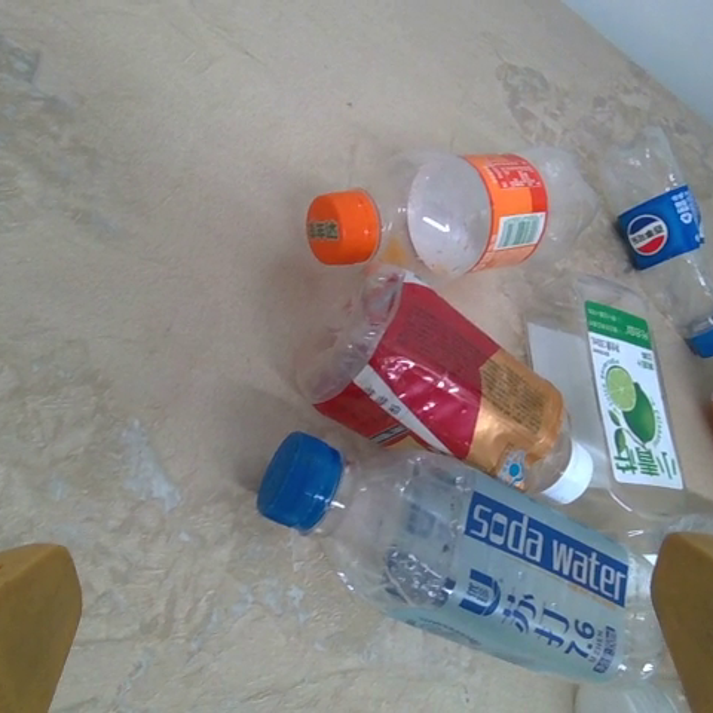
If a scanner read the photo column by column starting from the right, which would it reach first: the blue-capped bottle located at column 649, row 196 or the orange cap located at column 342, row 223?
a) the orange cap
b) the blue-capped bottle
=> b
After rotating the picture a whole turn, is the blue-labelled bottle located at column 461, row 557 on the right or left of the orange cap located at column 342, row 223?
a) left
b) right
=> b
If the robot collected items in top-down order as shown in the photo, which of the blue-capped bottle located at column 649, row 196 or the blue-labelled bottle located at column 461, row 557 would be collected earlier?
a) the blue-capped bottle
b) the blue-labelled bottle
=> a
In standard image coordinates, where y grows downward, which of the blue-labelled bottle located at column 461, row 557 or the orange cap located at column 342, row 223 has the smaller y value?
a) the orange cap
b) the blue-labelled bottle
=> a
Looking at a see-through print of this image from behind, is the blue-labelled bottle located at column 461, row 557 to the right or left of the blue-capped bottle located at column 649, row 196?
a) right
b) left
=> a
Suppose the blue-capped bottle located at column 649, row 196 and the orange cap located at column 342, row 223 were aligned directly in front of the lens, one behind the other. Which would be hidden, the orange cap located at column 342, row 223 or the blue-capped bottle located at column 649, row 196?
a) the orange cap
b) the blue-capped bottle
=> b
